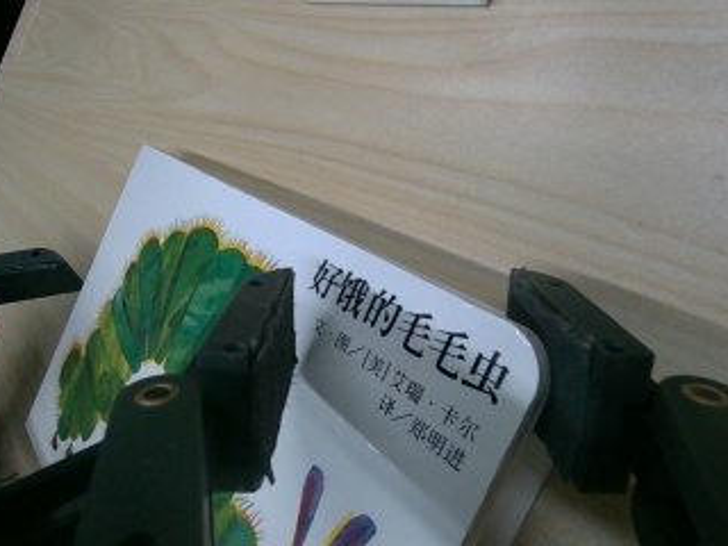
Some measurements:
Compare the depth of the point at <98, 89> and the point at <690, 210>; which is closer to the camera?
the point at <690, 210>
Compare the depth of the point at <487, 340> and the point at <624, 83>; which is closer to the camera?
the point at <487, 340>
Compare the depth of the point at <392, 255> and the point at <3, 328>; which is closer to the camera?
the point at <392, 255>
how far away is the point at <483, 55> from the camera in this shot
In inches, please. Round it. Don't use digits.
five inches
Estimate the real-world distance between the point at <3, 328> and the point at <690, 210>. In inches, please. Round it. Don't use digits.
thirteen inches
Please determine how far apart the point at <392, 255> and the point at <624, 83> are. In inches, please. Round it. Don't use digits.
three inches
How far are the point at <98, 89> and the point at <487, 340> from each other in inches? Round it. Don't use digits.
eleven inches
